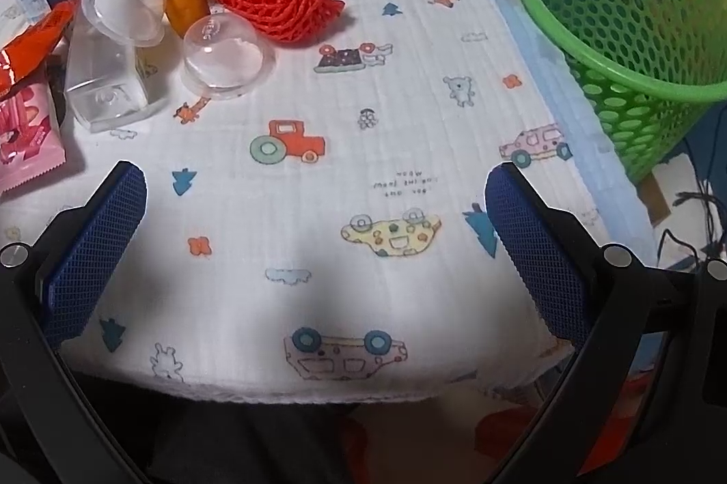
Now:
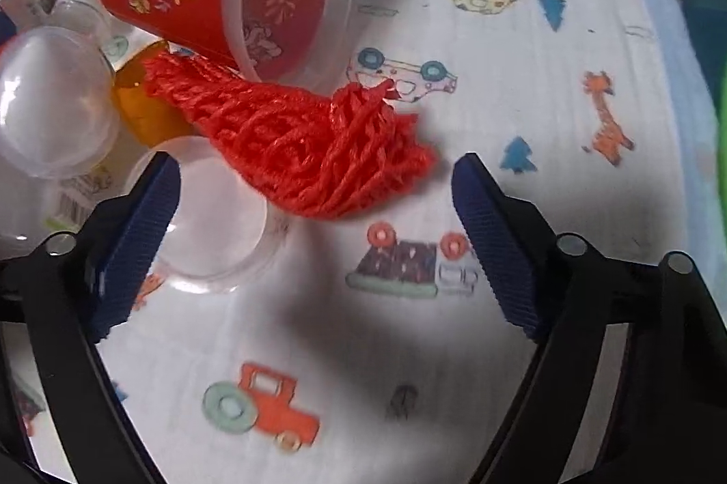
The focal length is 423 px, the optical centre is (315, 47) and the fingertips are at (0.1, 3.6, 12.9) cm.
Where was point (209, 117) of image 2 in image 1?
out of view
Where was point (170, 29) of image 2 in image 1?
out of view
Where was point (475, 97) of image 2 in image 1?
out of view
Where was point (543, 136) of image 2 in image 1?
[403, 1]
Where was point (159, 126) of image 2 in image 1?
[197, 12]
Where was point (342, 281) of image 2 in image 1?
[312, 72]
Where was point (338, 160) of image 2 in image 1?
[304, 5]
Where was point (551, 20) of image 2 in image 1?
out of view
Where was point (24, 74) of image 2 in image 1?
out of view
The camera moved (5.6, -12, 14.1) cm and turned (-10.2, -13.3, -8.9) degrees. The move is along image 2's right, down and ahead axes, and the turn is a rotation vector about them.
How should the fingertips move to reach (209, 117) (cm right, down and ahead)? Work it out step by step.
Same point in image 1: out of view, so can't triangulate
Estimated depth ≈ 14.1 cm
Right of the camera ≈ -3.7 cm
Down from the camera ≈ 2.4 cm
Offset = (right, down, depth) - fingertips = (-3.7, 2.4, 14.1) - (0.1, 3.6, 12.9) = (-3.8, -1.2, 1.2) cm
Between the fingers? maybe
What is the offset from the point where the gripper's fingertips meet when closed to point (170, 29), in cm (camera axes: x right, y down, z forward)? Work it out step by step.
Same point in image 1: out of view, so can't triangulate
Estimated depth ≈ 16.5 cm
Right of the camera ≈ -5.9 cm
Down from the camera ≈ -0.7 cm
Offset = (right, down, depth) - fingertips = (-5.9, -0.7, 16.5) - (0.1, 3.6, 12.9) = (-6.0, -4.3, 3.6) cm
Between the fingers? no
